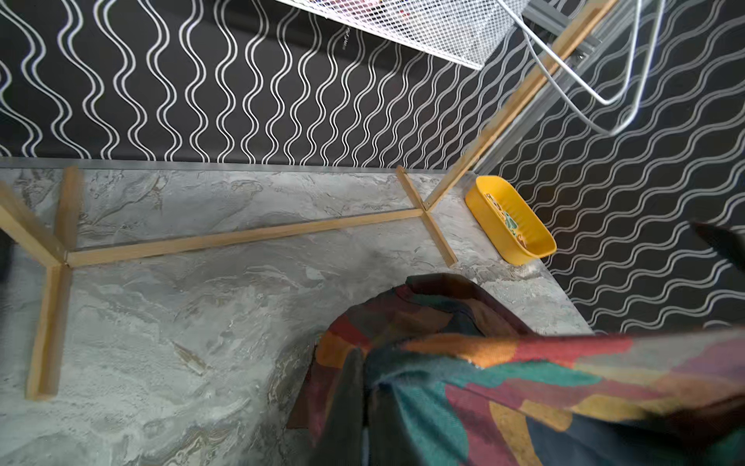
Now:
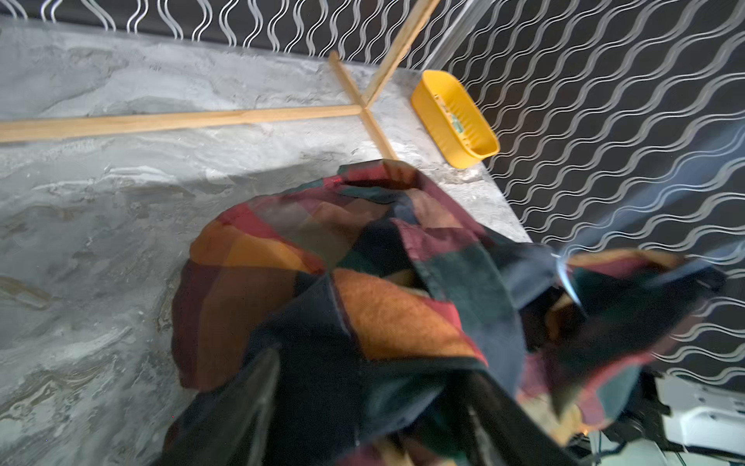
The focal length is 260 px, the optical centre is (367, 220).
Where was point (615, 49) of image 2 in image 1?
[670, 165]
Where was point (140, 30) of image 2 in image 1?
[269, 162]
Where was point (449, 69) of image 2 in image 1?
[500, 171]
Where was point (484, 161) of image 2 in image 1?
[542, 259]
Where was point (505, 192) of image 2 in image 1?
[568, 290]
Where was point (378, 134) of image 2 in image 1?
[437, 233]
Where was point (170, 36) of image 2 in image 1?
[287, 164]
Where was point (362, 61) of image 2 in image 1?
[421, 168]
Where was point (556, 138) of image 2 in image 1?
[619, 240]
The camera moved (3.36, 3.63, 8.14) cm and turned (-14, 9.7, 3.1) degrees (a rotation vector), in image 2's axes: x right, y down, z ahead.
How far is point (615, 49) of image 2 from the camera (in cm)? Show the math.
In image 1: (670, 165)
Lens distortion: small, but non-square pixels can throw off triangulation
Depth by eye: about 51.7 cm
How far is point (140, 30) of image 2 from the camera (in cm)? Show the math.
In image 1: (269, 162)
Lens distortion: small, but non-square pixels can throw off triangulation
Depth by eye: about 37.6 cm
